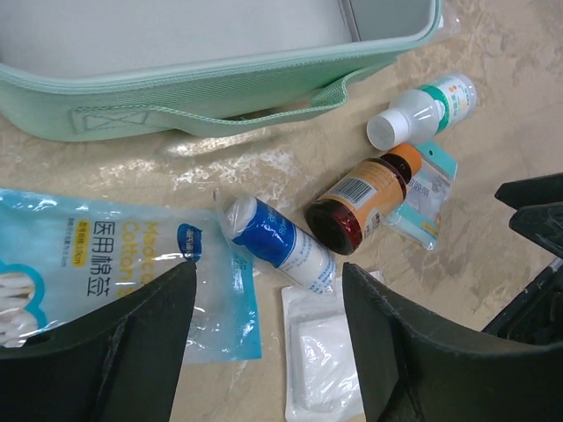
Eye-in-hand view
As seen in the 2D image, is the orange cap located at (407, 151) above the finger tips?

Yes.

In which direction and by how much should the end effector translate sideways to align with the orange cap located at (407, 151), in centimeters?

Approximately 10.3 cm right.

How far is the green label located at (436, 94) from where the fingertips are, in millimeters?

Around 211 mm to the green label located at (436, 94).

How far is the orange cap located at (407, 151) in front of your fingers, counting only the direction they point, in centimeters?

The orange cap located at (407, 151): 13.2 cm.

